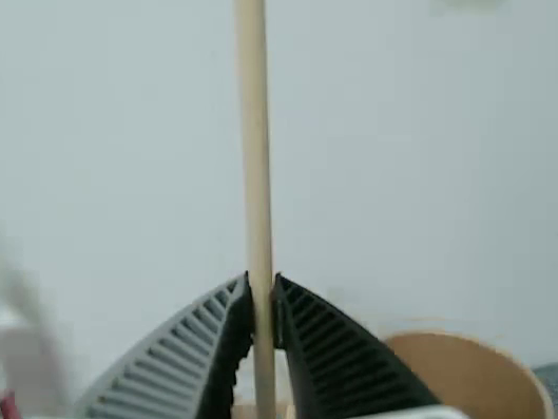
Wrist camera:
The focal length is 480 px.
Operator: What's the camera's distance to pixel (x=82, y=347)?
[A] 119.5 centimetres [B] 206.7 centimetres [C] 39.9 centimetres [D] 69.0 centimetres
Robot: C
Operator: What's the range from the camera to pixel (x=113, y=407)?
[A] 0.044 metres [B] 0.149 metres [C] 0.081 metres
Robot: C
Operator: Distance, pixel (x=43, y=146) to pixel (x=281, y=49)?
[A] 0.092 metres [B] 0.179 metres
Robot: B
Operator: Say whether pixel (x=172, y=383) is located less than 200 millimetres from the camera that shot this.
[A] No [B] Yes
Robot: B
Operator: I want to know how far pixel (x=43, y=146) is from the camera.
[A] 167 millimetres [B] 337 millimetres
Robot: B
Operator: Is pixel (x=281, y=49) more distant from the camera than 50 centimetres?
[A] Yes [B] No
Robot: B
